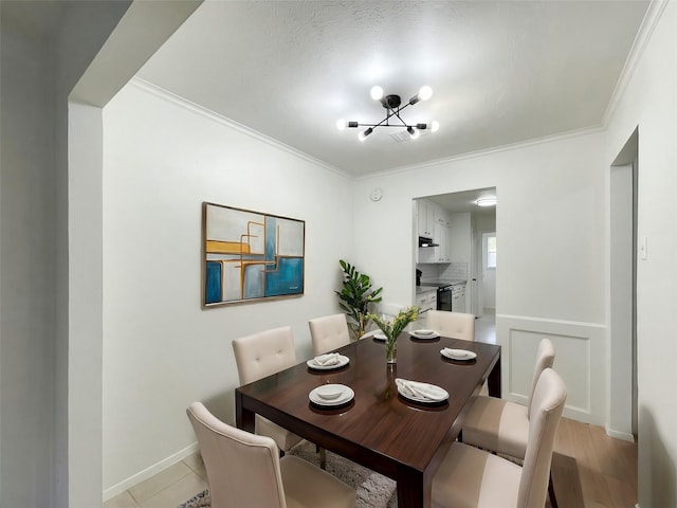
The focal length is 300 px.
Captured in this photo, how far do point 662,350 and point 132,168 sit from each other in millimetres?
2903

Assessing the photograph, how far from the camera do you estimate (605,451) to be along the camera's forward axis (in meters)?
2.14

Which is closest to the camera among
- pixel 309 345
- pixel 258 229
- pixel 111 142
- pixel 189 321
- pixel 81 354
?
pixel 81 354

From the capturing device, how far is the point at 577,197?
257 centimetres

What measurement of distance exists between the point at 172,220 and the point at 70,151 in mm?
844

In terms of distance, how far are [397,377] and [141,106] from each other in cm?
231

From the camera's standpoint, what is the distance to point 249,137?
257 centimetres

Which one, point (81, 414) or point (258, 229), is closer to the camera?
point (81, 414)

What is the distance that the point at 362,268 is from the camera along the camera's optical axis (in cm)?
383

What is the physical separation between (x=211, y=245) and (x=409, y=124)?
72.8 inches

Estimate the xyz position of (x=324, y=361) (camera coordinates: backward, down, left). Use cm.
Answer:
(-182, 66, 9)

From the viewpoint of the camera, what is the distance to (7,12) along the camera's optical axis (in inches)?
47.8

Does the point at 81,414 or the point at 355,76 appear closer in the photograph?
the point at 81,414

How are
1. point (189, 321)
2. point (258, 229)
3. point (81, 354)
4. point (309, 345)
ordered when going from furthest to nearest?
1. point (309, 345)
2. point (258, 229)
3. point (189, 321)
4. point (81, 354)

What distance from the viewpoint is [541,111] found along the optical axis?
2246 mm

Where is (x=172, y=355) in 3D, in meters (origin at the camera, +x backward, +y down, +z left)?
(-2.04, 0.70, 1.14)

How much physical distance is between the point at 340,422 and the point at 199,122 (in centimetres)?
222

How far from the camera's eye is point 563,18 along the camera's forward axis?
1.38 metres

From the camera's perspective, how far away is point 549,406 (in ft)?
3.26

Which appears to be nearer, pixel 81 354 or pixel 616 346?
pixel 81 354

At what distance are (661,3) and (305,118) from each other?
1.96 meters

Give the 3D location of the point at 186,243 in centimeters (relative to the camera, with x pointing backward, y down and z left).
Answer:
(-212, -7, 109)

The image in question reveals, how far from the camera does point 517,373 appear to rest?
283 cm
